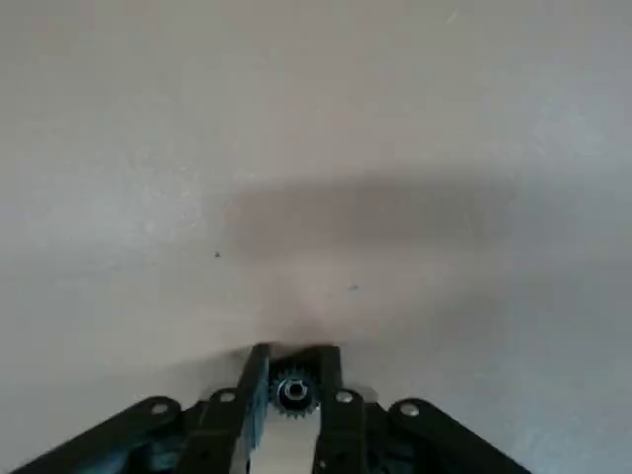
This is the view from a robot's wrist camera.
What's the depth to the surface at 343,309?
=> Roughly 15.9 cm.
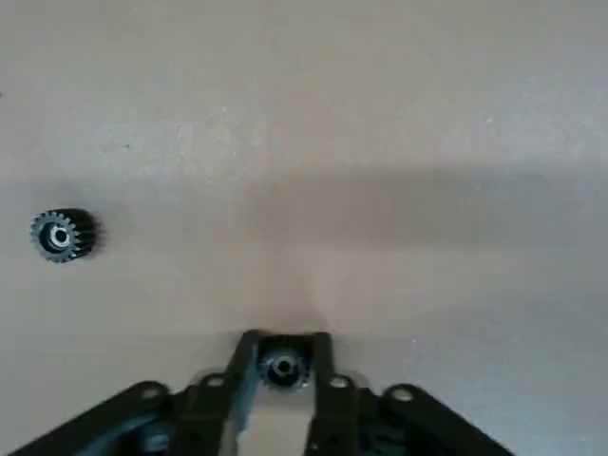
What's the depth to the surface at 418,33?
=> Roughly 13.6 cm.
